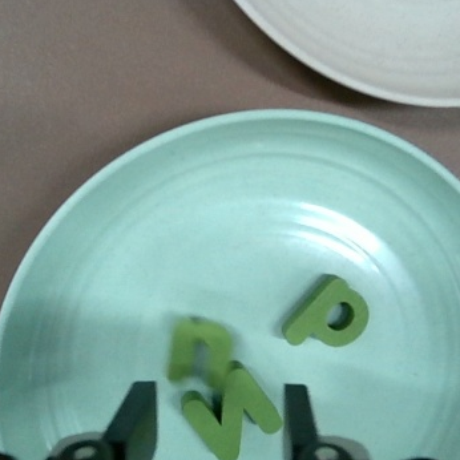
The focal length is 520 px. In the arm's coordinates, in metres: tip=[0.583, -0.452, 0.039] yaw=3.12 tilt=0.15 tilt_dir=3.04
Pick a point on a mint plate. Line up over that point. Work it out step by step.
Mint plate: pixel (88, 238)
Going straight down, the gripper lands at: (210, 383)
Offset right in the picture ≈ -0.042 m
Offset up in the picture ≈ 0.059 m
Picture right, in the arm's axes = (cos(yaw), sin(yaw)) = (cos(3.12), sin(3.12)) = (-1.000, 0.022)
Picture up, in the arm's axes = (-sin(yaw), cos(yaw)) = (-0.022, -1.000)
Move = offset right * picture right + offset up * picture up = -0.042 * (-1.000, 0.022) + 0.059 * (-0.022, -1.000) = (0.041, -0.060) m
Goal = tip + move = (0.583, -0.452) + (0.041, -0.060) = (0.624, -0.512) m
Distance to move = sqrt(0.041^2 + (-0.060)^2) = 0.073 m
Lined up before moving (within 0.02 m)? 0.073 >= 0.02, so no
